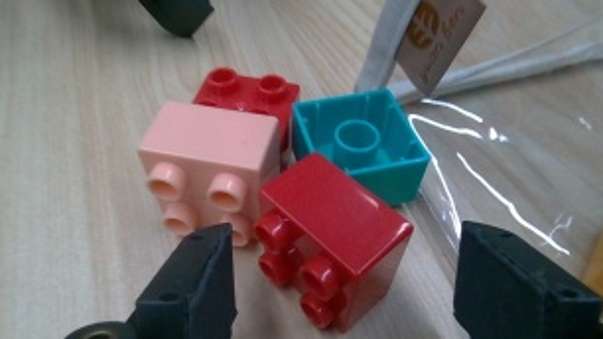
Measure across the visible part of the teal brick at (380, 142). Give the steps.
Actual size: about 4.2 cm
Edges: (298, 102), (427, 166)
Size in pixels = sqrt((427 - 298)^2 + (166 - 102)^2) = 144 px
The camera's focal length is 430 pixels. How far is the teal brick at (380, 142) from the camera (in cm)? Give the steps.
Depth = focal length * actual size / size in pixels = 430 * 4.2 / 144 = 12.5 cm
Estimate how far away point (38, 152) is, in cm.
14.5
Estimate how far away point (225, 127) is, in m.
0.109
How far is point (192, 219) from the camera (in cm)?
11.7
